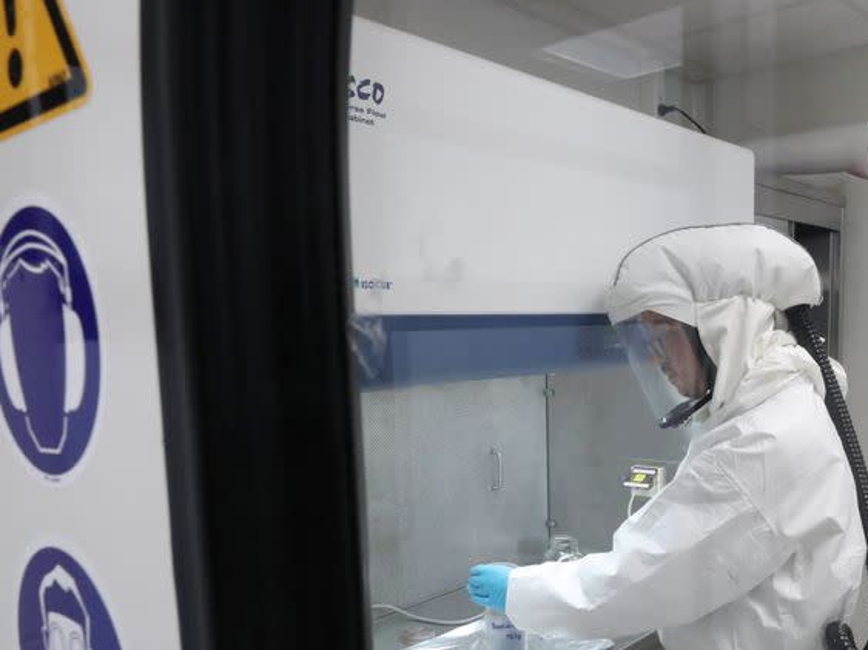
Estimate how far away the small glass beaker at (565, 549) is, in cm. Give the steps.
Endpoints: (545, 552), (581, 552)
Real size ~ 8.6 cm
Size in pixels = 581 - 545 = 36 px
Focal length ~ 740 px
Distance = focal length * real size / size in pixels = 740 * 8.6 / 36 = 176.8 cm
